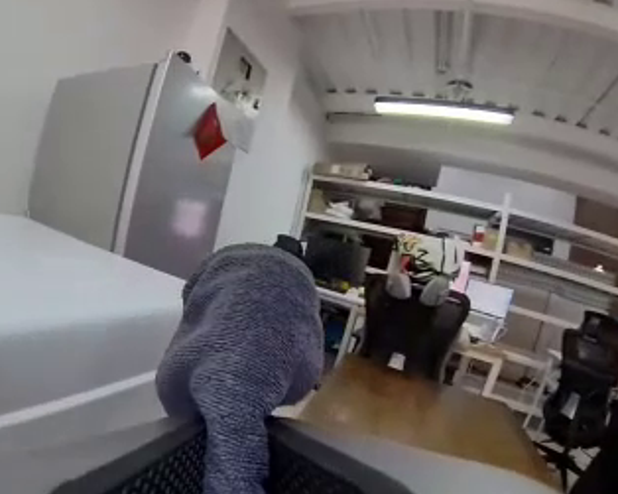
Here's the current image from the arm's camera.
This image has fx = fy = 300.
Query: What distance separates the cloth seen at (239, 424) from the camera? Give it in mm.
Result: approx. 85 mm
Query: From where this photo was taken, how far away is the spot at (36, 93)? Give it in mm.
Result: approx. 743 mm
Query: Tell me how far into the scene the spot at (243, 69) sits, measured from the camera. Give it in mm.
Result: approx. 1561 mm
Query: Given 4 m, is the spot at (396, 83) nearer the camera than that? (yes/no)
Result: yes
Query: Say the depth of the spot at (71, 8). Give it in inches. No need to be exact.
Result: approx. 30 in
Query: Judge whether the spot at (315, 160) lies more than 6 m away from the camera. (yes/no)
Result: no
